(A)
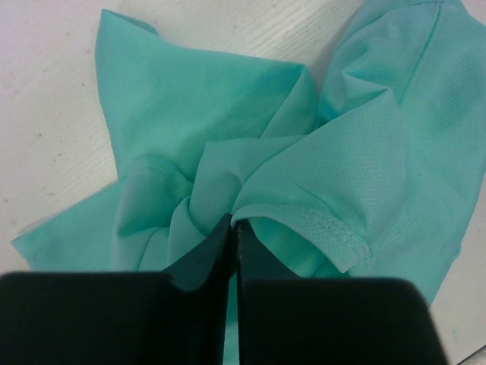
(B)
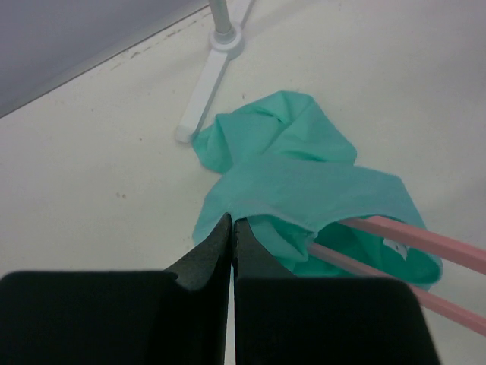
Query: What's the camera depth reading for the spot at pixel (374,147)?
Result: About 0.449 metres.
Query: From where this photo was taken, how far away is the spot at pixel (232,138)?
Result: About 0.444 metres.
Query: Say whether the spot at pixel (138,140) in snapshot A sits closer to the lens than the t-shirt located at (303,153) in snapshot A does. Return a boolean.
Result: False
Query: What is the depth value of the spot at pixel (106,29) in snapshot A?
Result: About 0.167 metres.
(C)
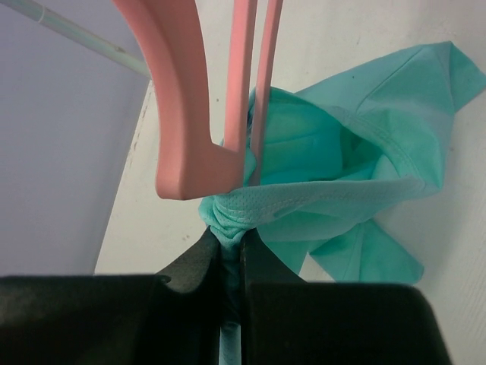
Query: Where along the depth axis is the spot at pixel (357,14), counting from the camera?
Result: About 0.425 metres.
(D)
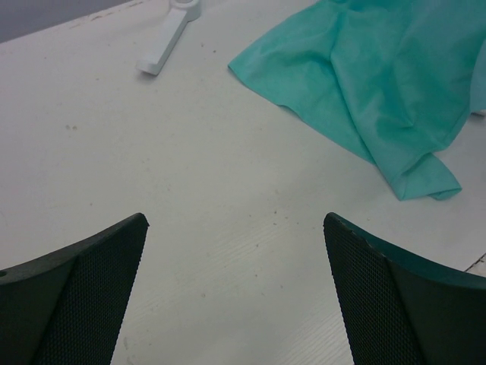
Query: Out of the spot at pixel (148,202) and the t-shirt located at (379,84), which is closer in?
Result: The spot at pixel (148,202).
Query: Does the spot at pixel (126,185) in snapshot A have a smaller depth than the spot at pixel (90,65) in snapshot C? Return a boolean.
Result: True
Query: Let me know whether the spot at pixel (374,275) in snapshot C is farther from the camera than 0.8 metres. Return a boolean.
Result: False
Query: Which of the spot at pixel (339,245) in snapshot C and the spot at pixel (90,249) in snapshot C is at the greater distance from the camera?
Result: The spot at pixel (90,249) in snapshot C.
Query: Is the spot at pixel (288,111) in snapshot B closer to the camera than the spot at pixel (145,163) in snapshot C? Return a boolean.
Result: True
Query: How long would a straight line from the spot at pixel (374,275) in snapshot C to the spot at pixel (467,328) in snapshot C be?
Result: About 0.109 metres.
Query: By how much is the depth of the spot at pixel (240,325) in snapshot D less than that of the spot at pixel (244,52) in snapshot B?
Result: 0.170 metres.
